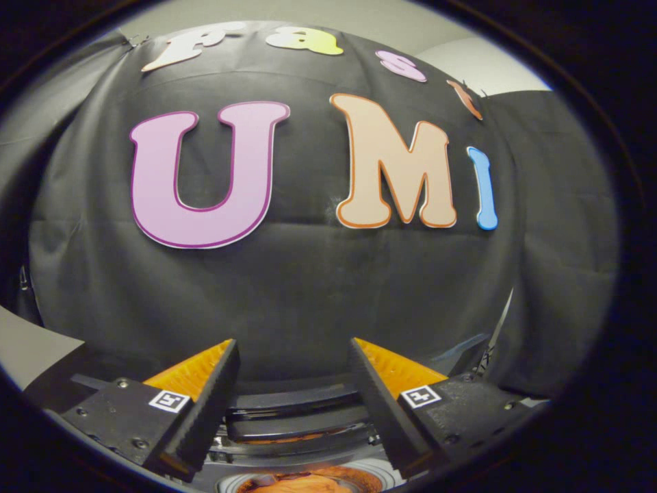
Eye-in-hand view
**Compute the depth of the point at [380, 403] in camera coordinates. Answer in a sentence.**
That's 7 cm.

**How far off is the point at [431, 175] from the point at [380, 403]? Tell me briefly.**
About 50 cm, straight-line.

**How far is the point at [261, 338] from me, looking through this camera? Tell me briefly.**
Estimated at 35 cm.

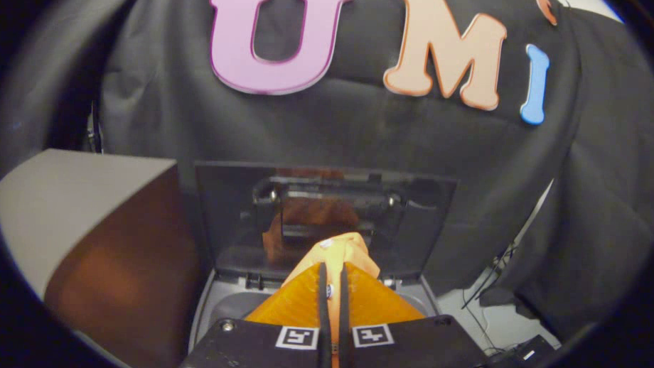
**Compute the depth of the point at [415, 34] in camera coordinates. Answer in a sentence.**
That's 35 cm.

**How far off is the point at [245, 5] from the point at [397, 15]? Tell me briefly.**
About 31 cm, straight-line.

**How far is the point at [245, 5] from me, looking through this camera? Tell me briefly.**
Estimated at 31 cm.

